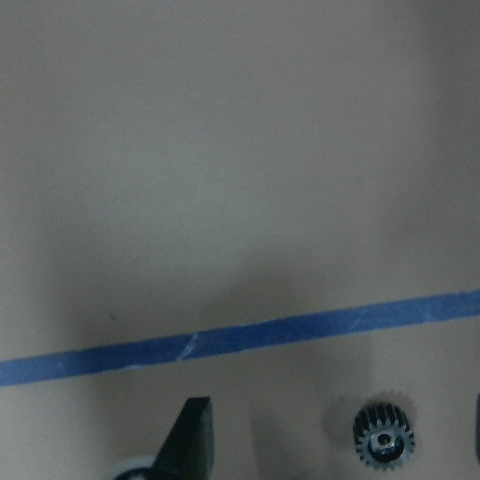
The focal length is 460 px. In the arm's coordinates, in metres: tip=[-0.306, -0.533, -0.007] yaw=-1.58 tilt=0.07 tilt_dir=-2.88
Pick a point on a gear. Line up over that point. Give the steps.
Gear: at (384, 435)
Where the gripper would land: (338, 389)
Error right in the image ≈ 0.017 m
Error up in the image ≈ -0.017 m
Image right, in the arm's axes = (cos(yaw), sin(yaw)) = (cos(-1.58), sin(-1.58)) = (-0.009, -1.000)
Image up, in the arm's axes = (-sin(yaw), cos(yaw)) = (1.000, -0.009)
Move = error right × image right + error up × image up = 0.017 × (-0.009, -1.000) + (-0.017) × (1.000, -0.009) = (-0.017, -0.017) m
Target = tip + move = (-0.306, -0.533) + (-0.017, -0.017) = (-0.323, -0.550) m
Distance to move = √((-0.017)² + (-0.017)²) = 0.024 m
Lined up to begin with (within 0.02 m)? 0.024 ≥ 0.02, so no
